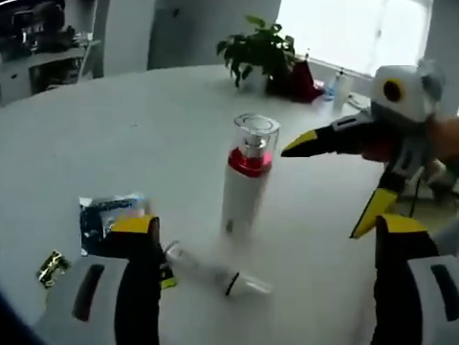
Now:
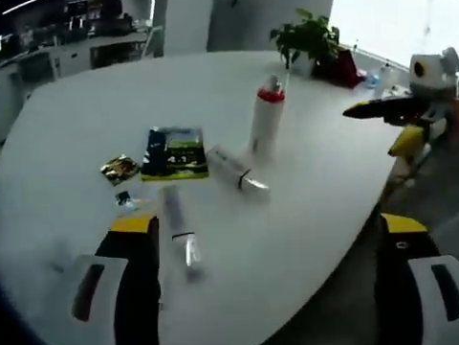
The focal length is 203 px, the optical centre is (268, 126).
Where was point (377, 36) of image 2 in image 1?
[326, 43]
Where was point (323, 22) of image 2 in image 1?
[276, 30]
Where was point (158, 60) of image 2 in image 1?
[97, 83]
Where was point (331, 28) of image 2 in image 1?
[285, 37]
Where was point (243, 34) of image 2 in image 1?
[185, 45]
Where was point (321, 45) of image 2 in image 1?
[276, 57]
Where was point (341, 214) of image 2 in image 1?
[356, 287]
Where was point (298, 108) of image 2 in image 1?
hidden
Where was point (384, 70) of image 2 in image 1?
[339, 79]
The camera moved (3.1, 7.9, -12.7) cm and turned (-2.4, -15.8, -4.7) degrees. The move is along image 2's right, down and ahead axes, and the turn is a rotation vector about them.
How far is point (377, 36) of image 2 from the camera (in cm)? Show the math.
Match in image 1: (326, 43)
Lens distortion: too large to triangulate
Estimated depth ≈ 195.8 cm
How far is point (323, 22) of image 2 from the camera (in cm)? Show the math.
Match in image 1: (276, 30)
Lens distortion: too large to triangulate
Estimated depth ≈ 102.3 cm
